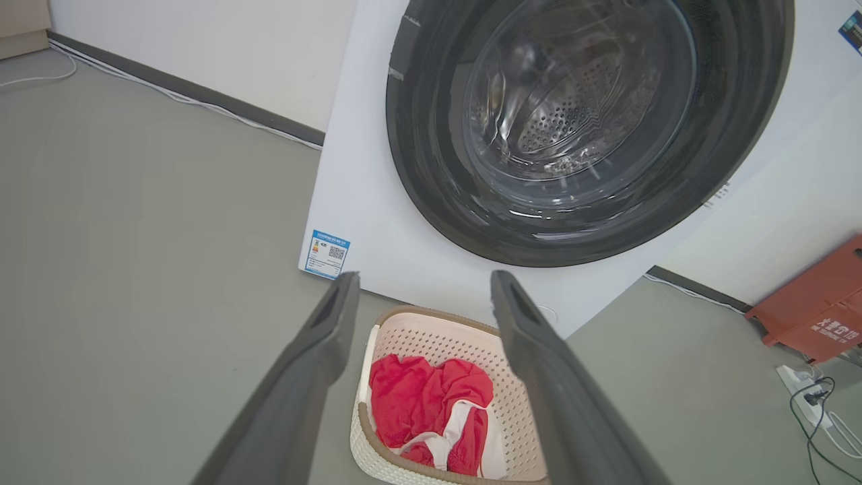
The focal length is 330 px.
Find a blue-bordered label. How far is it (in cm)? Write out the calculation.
Position in the image: (327, 250)
Endpoints: (309, 250), (343, 261)
Size in pixels = √((343 - 309)² + (261 - 250)²) = 36 px
Physical size ≈ 7.6 cm
Depth = focal length × physical size / size in pixels = 330 × 7.6 / 36 = 69.7 cm
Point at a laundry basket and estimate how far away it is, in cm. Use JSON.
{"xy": [414, 331], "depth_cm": 61.1}
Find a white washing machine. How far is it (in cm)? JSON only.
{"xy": [552, 125], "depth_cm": 51.3}
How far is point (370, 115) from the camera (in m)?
0.508
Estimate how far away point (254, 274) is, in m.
0.668
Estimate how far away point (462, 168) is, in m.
0.531
